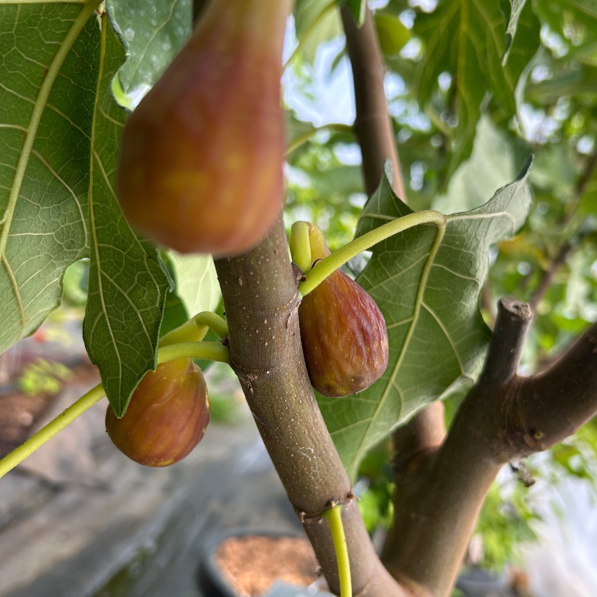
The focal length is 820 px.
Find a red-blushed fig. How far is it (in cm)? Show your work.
Pixel: (341, 331)
Endpoints: (316, 226), (352, 393)
Span in pixels = sqrt((352 - 316)^2 + (393 - 226)^2) = 171 px
Physical span ≈ 5.9 cm
Depth = focal length * physical span / span in pixels = 820 * 5.9 / 171 = 28.3 cm
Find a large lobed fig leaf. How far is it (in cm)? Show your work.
Pixel: (423, 312)
Endpoints: (353, 477), (528, 164)
Span in pixels = sqrt((528 - 353)^2 + (477 - 164)^2) = 359 px
Physical span ≈ 15.4 cm
Depth = focal length * physical span / span in pixels = 820 * 15.4 / 359 = 35.2 cm
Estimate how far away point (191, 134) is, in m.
0.191
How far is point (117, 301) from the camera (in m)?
0.288
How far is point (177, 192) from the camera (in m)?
0.191
